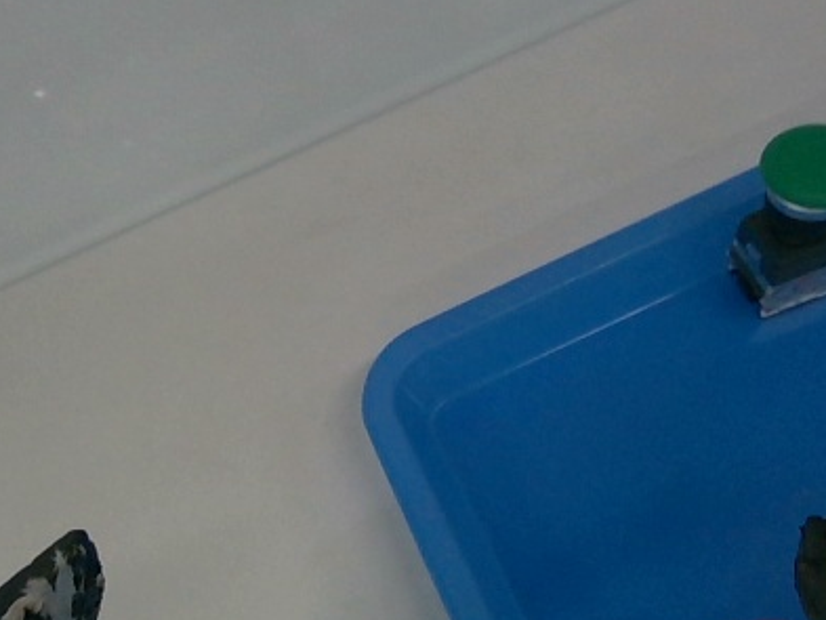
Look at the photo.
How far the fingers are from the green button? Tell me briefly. The separation between the fingertips and the green button measures 26.4 cm.
